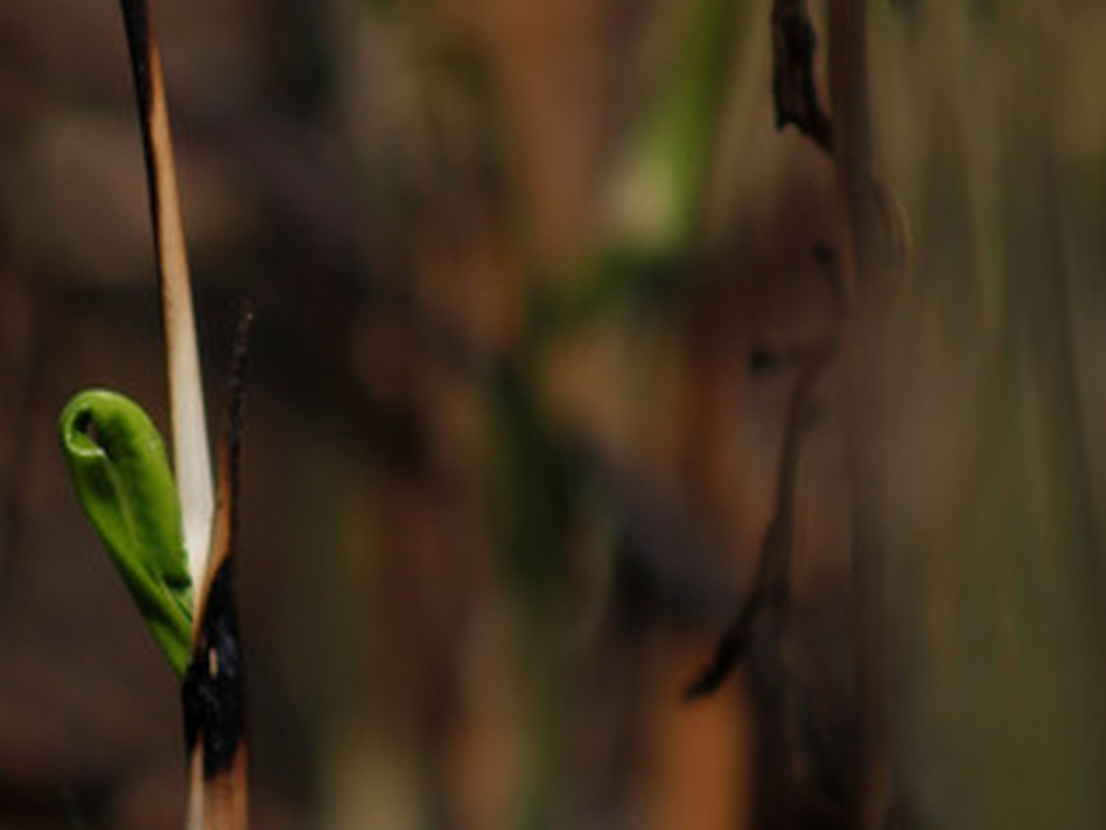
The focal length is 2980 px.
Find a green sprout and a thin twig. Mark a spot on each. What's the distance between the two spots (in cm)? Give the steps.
Green sprout: at (134, 509), depth ≈ 25.3 cm
Thin twig: at (775, 541), depth ≈ 28.7 cm
Difference in the image plane ≈ 6.1 cm
Depth difference = 28.7 - 25.3 = 3.4 cm
Distance = √(difference in the image plane² + depth difference²) = √(6.1² + 3.4²) = 7.0 cm
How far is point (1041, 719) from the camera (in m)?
0.225
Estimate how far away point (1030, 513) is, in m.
0.226
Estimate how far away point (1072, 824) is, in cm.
22.4
